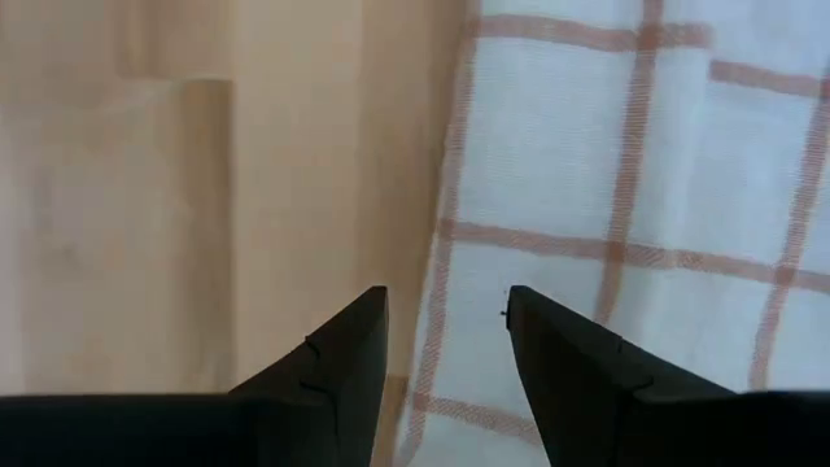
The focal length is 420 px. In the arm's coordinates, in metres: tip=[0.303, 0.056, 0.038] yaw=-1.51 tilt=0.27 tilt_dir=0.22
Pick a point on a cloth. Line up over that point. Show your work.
Cloth: at (636, 192)
Where the gripper would land: (445, 273)
Error right in the image ≈ 0.068 m
Error up in the image ≈ 0.030 m
Image right, in the arm's axes = (cos(yaw), sin(yaw)) = (cos(-1.51), sin(-1.51)) = (0.061, -0.998)
Image up, in the arm's axes = (-sin(yaw), cos(yaw)) = (0.998, 0.061)
Move = error right × image right + error up × image up = 0.068 × (0.061, -0.998) + 0.030 × (0.998, 0.061) = (0.034, -0.066) m
Goal = tip + move = (0.303, 0.056) + (0.034, -0.066) = (0.337, -0.010) m
Length of the move = √(0.034² + (-0.066)²) = 0.074 m
Lined up already (within 0.02 m)? 0.074 ≥ 0.02, so no
